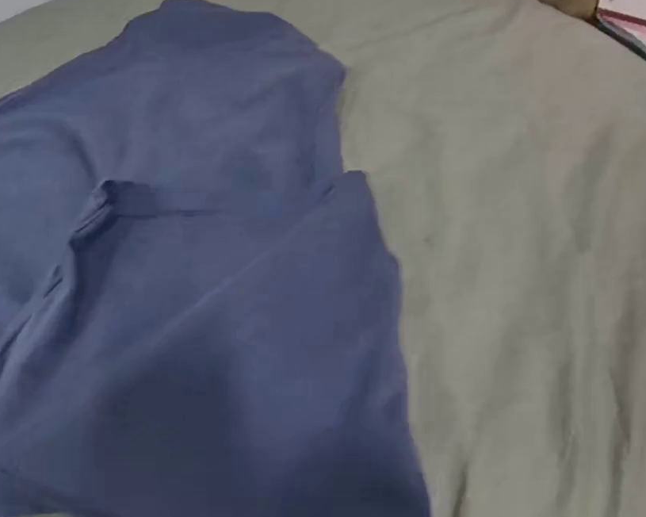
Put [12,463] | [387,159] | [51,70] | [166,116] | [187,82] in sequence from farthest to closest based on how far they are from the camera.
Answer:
[51,70] > [187,82] > [166,116] > [387,159] > [12,463]

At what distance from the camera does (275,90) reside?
0.347 metres

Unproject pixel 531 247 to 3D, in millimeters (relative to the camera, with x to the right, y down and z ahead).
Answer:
(113, -9, 230)

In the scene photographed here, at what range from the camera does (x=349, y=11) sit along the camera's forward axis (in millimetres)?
478

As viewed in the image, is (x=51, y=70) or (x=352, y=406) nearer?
(x=352, y=406)

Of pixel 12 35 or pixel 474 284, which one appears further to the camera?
pixel 12 35

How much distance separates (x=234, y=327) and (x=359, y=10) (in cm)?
43.3

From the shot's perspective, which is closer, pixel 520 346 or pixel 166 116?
pixel 520 346

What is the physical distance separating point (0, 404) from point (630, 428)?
297 mm

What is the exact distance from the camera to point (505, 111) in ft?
1.062

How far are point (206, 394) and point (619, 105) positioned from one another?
16.45 inches

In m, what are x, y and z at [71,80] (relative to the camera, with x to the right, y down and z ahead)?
(-0.269, -0.207, 0.428)

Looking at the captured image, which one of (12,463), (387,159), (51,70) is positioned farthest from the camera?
(51,70)

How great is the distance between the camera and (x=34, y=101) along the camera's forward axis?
408 millimetres

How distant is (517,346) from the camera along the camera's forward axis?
0.190 metres

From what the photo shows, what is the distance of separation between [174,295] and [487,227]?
0.555 feet

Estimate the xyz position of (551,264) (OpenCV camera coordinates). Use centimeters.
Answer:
(12.1, -0.1, 22.2)

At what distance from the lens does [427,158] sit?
0.924ft

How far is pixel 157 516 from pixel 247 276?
0.119m

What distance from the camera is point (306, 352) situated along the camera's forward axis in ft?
0.624

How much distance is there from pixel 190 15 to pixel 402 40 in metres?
0.234

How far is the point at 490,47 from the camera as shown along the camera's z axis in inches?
16.11

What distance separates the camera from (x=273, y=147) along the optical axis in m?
0.292
